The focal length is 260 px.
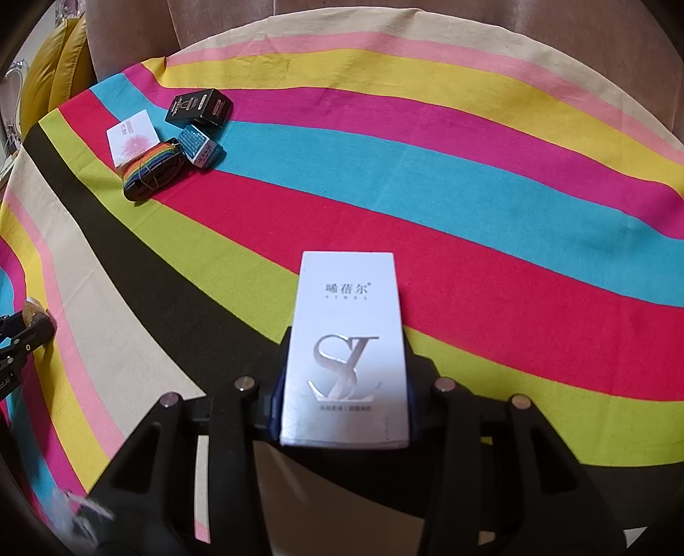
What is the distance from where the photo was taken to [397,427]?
6.9 cm

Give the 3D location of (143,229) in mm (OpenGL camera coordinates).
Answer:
(-184, 36, -184)

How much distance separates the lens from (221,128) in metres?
0.256

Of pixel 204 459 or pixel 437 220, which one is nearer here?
pixel 204 459

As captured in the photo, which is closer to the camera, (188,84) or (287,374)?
(287,374)

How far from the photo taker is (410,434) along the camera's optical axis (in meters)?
0.067

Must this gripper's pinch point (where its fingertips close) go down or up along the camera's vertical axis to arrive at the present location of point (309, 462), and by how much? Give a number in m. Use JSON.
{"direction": "down", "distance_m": 0.048}

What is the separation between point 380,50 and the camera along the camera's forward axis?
18.5 cm

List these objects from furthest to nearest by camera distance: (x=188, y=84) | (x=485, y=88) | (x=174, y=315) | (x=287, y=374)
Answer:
(x=188, y=84) → (x=485, y=88) → (x=174, y=315) → (x=287, y=374)

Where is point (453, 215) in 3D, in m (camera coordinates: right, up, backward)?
(0.071, 0.036, -0.164)

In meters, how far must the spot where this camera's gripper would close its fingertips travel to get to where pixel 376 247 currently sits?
0.062

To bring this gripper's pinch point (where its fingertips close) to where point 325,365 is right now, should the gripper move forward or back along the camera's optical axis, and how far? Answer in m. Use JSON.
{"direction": "back", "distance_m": 0.045}

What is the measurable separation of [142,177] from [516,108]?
1.186ft

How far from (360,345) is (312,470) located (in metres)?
0.064

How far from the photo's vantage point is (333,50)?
200 mm

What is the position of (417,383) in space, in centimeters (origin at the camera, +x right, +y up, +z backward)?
(2.3, -3.8, -8.0)

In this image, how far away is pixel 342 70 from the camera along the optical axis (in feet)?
0.670

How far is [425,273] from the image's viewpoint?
0.149m

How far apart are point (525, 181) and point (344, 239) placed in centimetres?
14.4

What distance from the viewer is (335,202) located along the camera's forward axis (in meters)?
0.190

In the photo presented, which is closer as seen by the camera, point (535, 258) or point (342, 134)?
point (535, 258)

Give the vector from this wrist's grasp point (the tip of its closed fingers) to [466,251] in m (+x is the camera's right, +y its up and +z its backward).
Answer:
(0.073, 0.048, -0.024)

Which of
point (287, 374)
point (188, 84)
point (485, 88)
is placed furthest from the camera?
point (188, 84)

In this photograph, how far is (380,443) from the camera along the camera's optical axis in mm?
66

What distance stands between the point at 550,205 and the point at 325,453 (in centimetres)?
21.0

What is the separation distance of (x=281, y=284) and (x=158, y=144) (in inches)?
10.01

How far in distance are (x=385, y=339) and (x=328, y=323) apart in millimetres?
21
